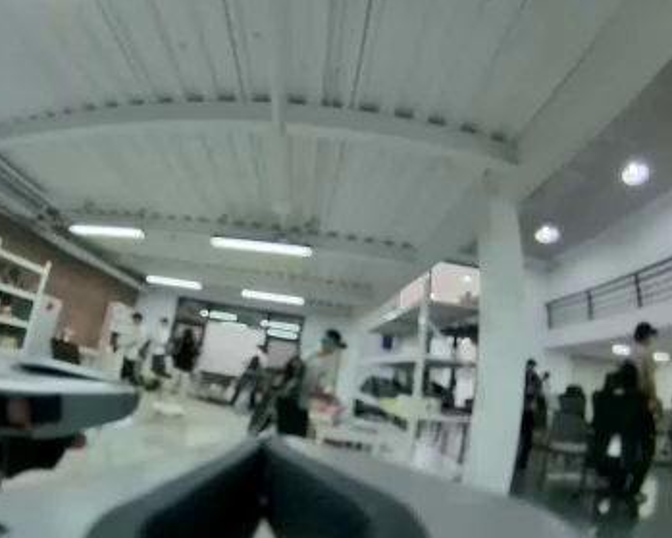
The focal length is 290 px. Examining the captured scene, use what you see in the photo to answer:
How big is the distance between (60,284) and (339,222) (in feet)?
16.16

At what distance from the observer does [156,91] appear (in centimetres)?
167.1

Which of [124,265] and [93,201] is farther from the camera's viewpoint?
[124,265]

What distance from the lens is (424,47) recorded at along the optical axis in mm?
1440

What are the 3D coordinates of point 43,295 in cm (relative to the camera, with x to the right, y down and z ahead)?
(-432.2, 31.2, 292.3)

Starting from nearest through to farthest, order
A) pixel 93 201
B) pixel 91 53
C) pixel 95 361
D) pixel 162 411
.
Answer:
1. pixel 91 53
2. pixel 162 411
3. pixel 93 201
4. pixel 95 361

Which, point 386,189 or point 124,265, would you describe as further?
point 124,265

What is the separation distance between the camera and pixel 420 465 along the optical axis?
6.366ft

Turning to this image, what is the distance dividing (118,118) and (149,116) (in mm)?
276

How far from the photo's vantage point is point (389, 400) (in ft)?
8.29

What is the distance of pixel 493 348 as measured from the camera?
6.233ft

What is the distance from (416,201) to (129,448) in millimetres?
3968

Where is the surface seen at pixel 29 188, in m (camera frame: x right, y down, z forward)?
(-3.979, -1.244, 2.480)

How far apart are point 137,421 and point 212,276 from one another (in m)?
2.69

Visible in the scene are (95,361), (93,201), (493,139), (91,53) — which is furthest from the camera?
(95,361)

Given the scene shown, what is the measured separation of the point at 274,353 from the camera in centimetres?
503.6

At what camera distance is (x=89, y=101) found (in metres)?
1.60

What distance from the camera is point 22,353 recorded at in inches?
95.44

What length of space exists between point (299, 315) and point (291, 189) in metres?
3.01

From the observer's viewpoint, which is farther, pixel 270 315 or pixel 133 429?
pixel 270 315

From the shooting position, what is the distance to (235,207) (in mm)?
3229

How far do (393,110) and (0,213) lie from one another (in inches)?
211.95

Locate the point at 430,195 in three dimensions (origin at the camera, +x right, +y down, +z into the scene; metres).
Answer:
(0.903, -0.692, 2.776)
